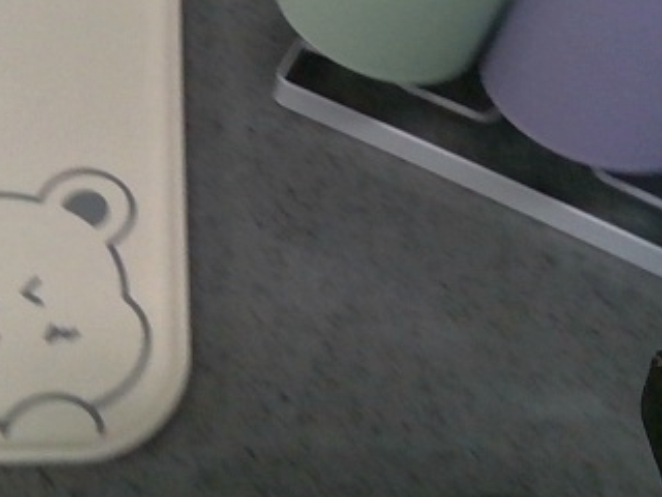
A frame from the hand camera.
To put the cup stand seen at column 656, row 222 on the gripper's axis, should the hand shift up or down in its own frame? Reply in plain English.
It's down.
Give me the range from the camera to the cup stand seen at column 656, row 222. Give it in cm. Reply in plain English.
31.8 cm from the camera.
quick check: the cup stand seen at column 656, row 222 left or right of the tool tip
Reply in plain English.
Right, that's it.
